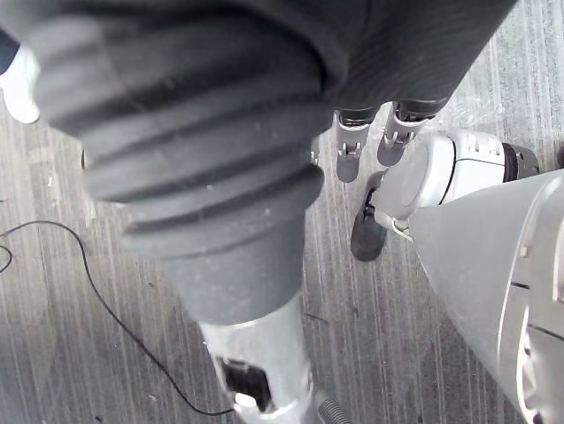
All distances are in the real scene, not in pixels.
Compute the norm of the vector from pixel <29, 176> to pixel <419, 367>. No need to be exact.
Answer:
About 122 centimetres
the depth at pixel <315, 379>? No need to be exact.
Answer:
About 69 centimetres
From where this photo was taken, how far away is pixel <385, 392>? No need to be exact.
Answer:
About 66 centimetres
